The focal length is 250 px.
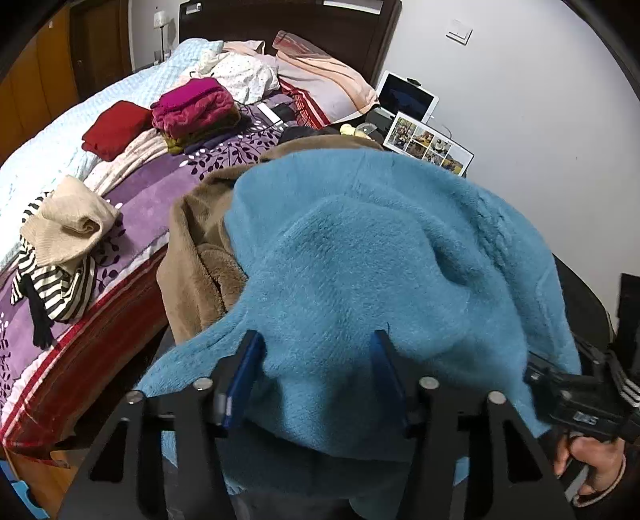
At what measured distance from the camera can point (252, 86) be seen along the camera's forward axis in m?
0.85

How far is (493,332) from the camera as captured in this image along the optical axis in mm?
110

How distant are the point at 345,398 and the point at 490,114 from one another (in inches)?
43.15

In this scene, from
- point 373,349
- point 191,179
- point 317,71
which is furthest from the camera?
point 317,71

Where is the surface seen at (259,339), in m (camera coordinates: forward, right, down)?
(0.102, -0.025, 0.028)

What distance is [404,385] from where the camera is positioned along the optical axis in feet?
0.24

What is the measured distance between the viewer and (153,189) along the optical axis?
1.906 feet

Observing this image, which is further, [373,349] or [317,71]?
[317,71]

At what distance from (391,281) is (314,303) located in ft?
0.12

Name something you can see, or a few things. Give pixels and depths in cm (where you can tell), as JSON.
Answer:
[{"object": "blue sweater", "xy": [360, 260], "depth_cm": 11.4}, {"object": "brown fleece garment", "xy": [200, 256]}, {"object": "bed", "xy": [132, 200], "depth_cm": 54.9}]

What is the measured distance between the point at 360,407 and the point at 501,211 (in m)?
0.16

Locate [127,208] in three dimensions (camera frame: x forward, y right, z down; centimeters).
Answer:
(53.6, -54.8, -18.8)

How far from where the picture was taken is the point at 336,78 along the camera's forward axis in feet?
2.46

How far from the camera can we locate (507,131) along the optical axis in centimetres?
63.7

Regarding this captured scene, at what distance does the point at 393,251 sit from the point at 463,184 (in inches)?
3.98

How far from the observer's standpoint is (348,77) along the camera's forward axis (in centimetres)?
74.2

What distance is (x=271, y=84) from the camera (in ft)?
2.92

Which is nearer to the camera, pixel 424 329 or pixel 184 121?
pixel 424 329
